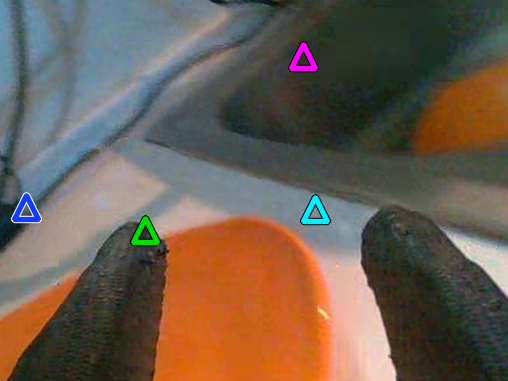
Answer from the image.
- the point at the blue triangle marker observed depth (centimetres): 44
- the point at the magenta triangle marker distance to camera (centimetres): 50
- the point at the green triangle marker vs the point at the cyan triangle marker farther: point at the cyan triangle marker
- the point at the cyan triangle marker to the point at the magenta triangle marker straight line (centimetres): 31
